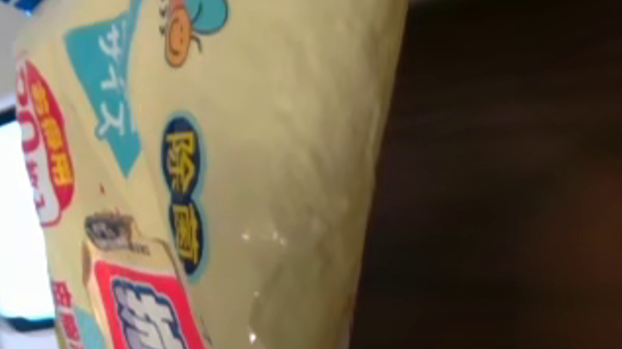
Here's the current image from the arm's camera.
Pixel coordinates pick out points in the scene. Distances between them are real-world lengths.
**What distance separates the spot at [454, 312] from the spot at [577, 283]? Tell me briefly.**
Around 0.042 meters, point to point.

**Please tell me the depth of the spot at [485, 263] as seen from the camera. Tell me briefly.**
Approximately 0.230 meters.

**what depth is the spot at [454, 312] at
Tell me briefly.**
I'd say 0.230 meters.

